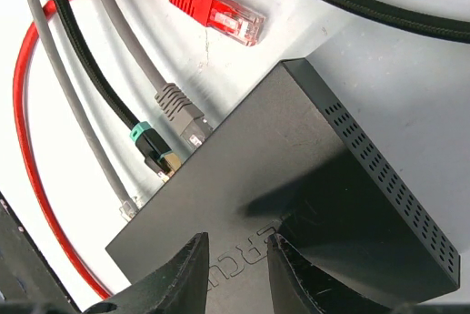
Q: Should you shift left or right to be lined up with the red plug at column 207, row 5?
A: left
